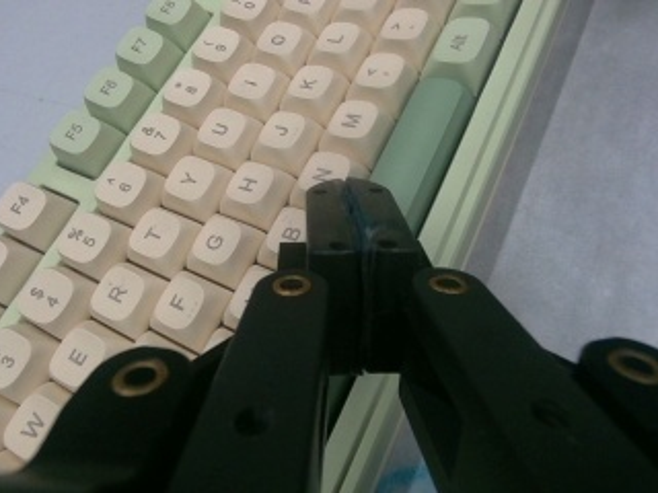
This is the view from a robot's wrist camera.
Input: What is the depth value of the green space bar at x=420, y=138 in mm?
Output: approx. 121mm
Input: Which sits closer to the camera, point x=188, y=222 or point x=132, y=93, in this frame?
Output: point x=188, y=222
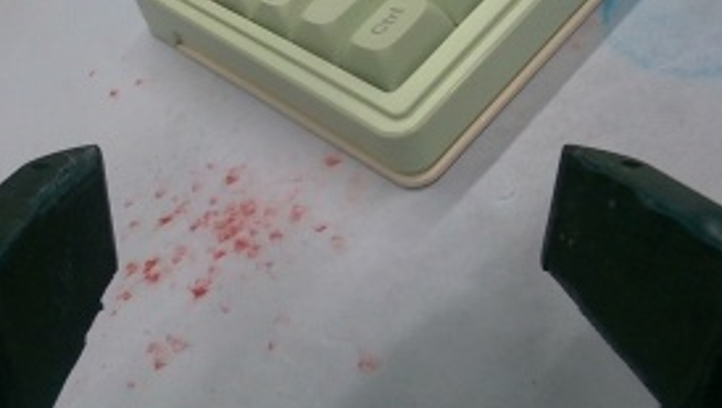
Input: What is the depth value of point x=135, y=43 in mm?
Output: approx. 227mm
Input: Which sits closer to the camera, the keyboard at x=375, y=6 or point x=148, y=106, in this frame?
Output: the keyboard at x=375, y=6
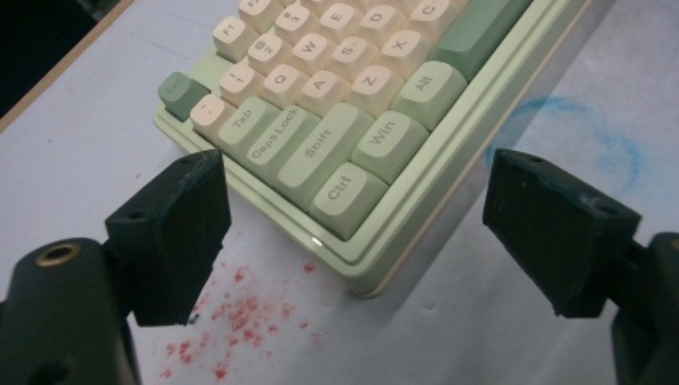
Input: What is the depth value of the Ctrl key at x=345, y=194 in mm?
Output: approx. 109mm
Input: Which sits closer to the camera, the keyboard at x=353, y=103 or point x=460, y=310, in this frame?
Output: point x=460, y=310
